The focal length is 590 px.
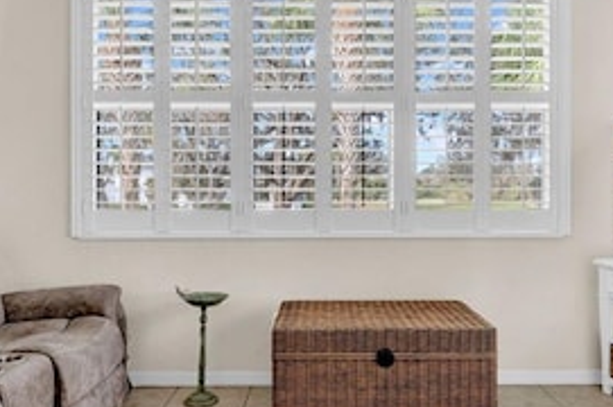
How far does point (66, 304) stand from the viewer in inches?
121

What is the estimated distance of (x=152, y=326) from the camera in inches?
136

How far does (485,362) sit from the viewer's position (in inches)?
105

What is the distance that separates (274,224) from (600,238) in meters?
1.93

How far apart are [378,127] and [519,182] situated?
89cm

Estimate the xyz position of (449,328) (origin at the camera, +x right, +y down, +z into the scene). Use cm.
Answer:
(66, 57, 268)

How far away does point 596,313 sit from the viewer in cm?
344

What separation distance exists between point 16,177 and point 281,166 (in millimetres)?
1551

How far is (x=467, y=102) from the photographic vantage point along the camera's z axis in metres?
3.39

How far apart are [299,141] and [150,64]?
976mm

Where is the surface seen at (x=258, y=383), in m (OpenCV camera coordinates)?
(-0.27, 1.05, 3.46)

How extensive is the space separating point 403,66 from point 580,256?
1537 mm

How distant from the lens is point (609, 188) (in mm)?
3427

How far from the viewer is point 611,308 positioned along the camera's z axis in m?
3.24

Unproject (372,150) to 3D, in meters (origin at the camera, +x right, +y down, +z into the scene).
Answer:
(0.39, -0.31, 3.41)

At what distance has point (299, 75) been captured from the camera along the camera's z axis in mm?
3397

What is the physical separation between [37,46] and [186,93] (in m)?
0.92

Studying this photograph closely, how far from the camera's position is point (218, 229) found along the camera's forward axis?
11.3ft
